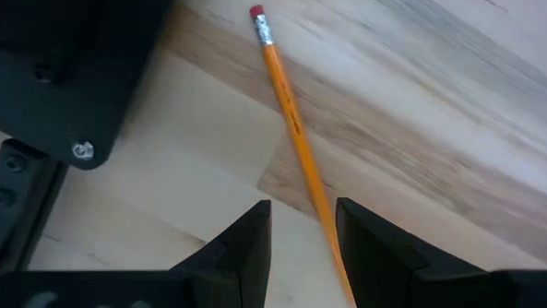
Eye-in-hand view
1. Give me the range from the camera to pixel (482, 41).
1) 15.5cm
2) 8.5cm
1)
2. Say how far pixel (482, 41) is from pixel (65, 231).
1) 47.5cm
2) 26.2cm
2)
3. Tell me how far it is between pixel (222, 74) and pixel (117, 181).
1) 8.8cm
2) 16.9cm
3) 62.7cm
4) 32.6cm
1)
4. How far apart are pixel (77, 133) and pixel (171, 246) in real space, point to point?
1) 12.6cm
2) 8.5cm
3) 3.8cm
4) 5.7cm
2)
